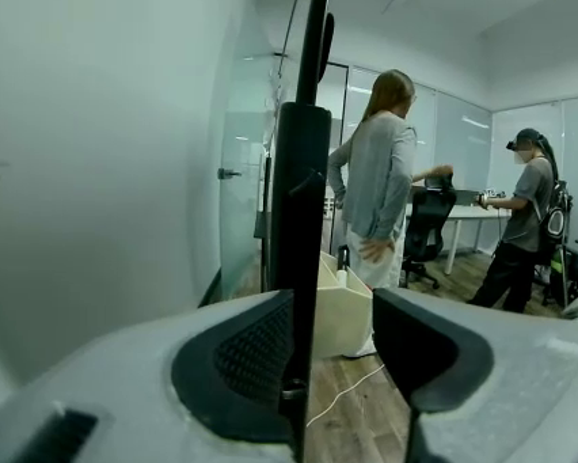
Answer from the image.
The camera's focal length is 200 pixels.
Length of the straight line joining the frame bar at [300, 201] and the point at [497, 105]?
The distance is about 3.88 meters.
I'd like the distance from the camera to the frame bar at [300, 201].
About 0.14 meters.
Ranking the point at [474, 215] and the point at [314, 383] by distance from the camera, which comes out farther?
The farther one is the point at [474, 215].
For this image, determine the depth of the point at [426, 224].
Depth: 1.60 meters.
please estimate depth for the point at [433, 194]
Roughly 1.49 meters from the viewpoint.
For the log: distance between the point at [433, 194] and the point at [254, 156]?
Close to 1.67 meters.
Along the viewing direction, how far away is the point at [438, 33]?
Somewhere near 1.51 meters.
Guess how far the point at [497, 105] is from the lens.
The point at [497, 105] sits about 1.69 meters away.
